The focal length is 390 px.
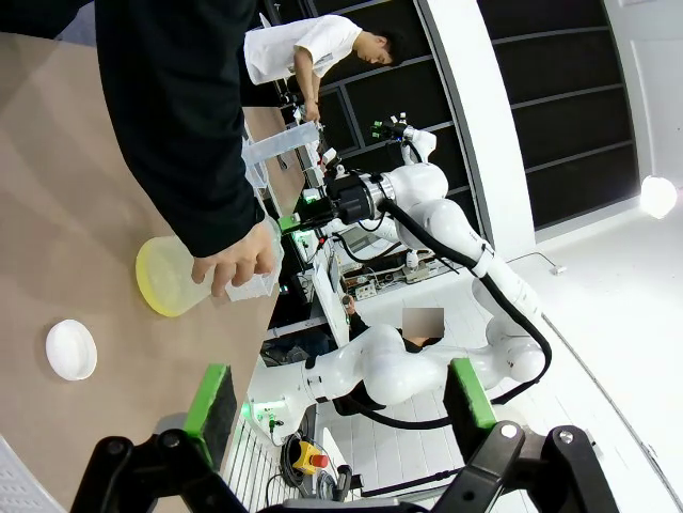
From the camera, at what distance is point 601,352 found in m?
2.806

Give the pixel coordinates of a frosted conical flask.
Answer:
(163, 280)

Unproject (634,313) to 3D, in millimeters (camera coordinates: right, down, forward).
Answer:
(2888, 490, 2964)

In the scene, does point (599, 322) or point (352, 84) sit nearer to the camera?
point (599, 322)

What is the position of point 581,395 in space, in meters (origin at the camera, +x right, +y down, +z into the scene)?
(1.934, 1.058, 2.530)

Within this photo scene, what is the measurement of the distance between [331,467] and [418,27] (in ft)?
14.862

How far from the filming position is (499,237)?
474.1 centimetres

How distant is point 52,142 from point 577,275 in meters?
4.687

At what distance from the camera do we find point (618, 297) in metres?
3.248

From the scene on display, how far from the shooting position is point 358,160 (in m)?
4.750

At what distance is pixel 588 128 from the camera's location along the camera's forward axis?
4243mm

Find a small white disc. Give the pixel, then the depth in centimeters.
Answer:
(70, 348), 27.4 centimeters

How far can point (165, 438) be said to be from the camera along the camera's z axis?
0.095 metres

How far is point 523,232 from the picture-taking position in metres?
4.701

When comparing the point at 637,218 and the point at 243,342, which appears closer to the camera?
the point at 243,342

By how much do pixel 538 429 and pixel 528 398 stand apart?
0.343 m

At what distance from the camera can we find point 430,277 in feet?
16.486

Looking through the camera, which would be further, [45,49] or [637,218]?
[637,218]

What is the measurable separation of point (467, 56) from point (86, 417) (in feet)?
15.409
